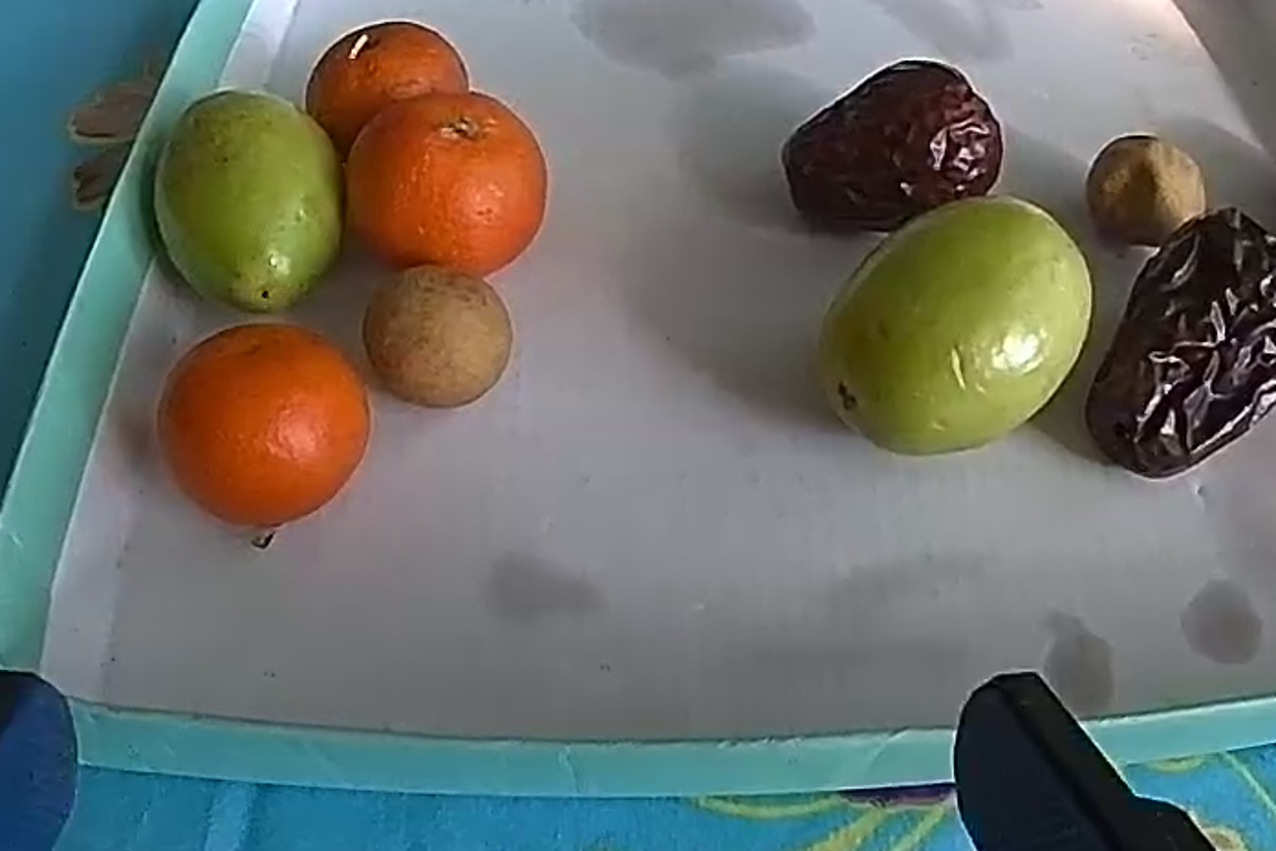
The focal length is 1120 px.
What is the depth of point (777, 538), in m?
0.185
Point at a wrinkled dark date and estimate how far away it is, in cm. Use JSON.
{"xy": [1201, 344], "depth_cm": 17.0}
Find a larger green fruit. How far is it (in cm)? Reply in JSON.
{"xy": [958, 324], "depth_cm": 16.7}
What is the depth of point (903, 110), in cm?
20.4
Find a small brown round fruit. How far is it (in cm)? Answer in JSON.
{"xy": [438, 333], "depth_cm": 19.5}
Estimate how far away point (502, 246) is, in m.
0.212
